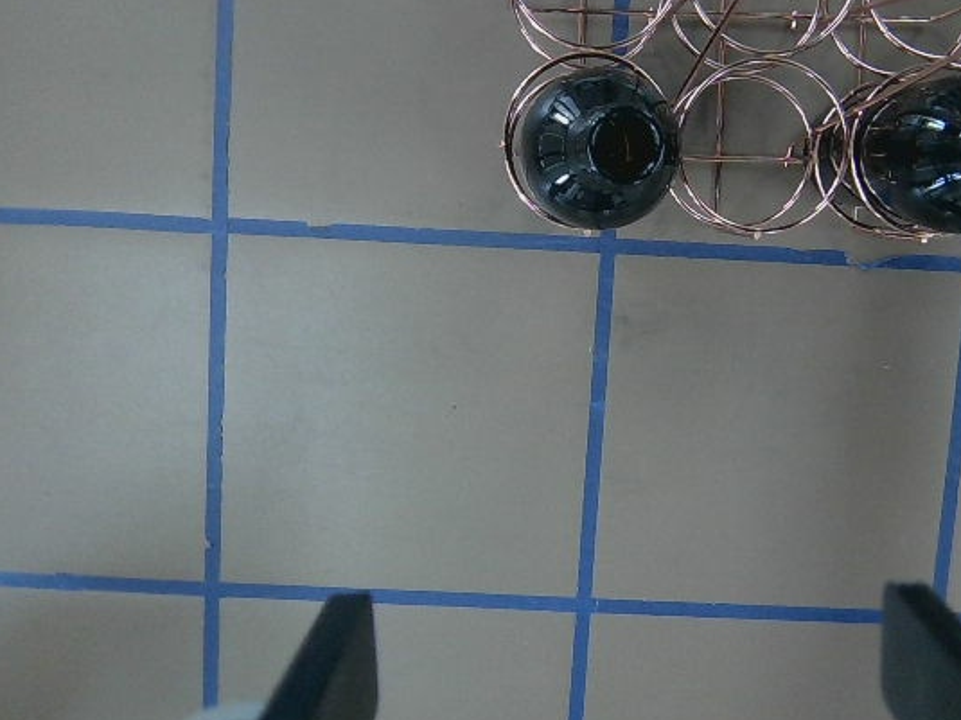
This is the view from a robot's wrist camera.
| the bottle @ (599, 130) forward separation from fingertips along the approach axis | 11.7 cm |
| TCP centering move for the bottle @ (599, 130) | 0.0 cm left and 10.3 cm up |
